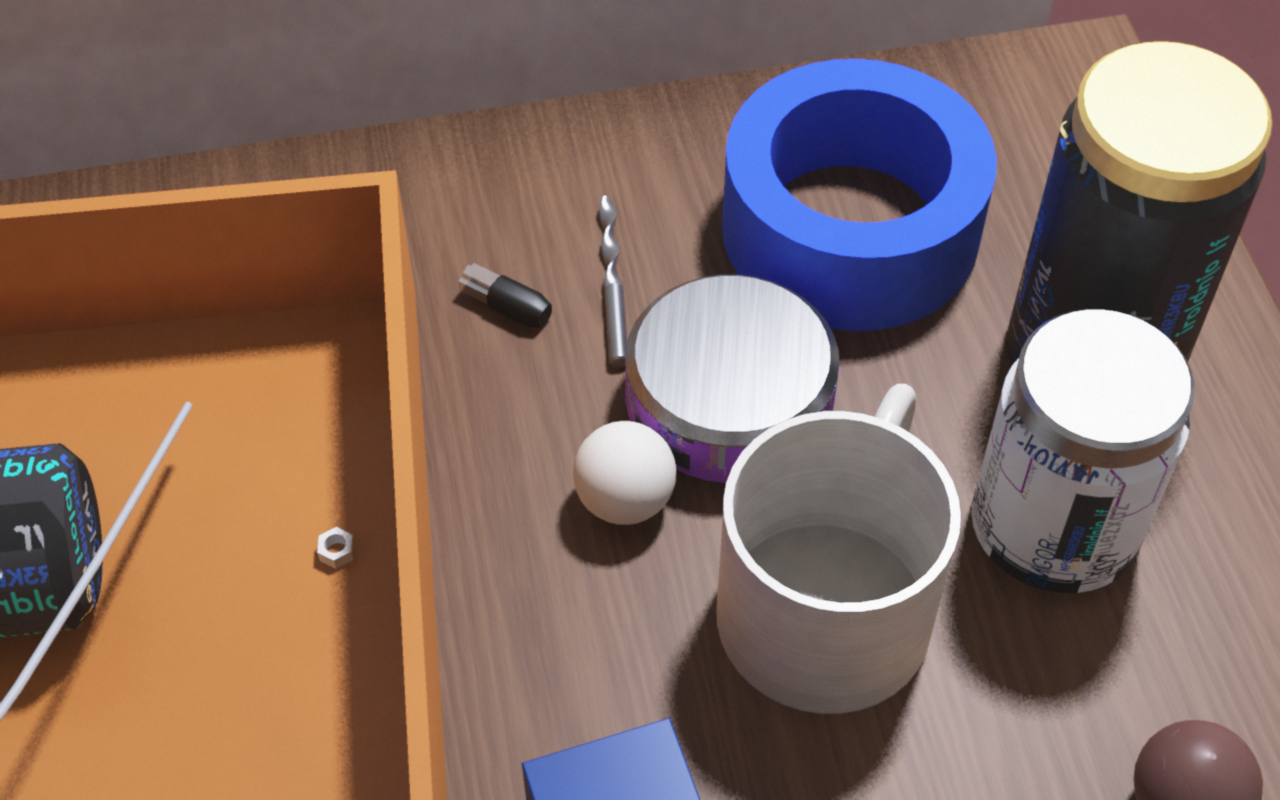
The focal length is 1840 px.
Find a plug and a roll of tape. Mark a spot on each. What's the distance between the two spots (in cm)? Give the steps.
Plug: at (506, 296), depth ≈ 77.1 cm
Roll of tape: at (867, 134), depth ≈ 81.5 cm
Offset across the image ≈ 17.3 cm
Depth offset = 81.5 - 77.1 = 4.4 cm
Total distance = √(offset across the image² + depth offset²) = √(17.3² + 4.4²) = 17.9 cm
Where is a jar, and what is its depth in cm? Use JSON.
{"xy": [1082, 449], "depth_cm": 62.7}
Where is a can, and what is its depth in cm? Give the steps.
Pixel: (726, 368)
Edges: (642, 424), (814, 307)
Apparent span = √((814 - 642)² + (424 - 307)²) = 208 px
Actual span ≈ 8.5 cm
Depth = focal length × actual span / apparent span = 1840 × 8.5 / 208 = 75.2 cm
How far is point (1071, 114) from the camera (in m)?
0.68
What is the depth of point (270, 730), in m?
0.67
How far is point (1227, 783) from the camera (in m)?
0.61
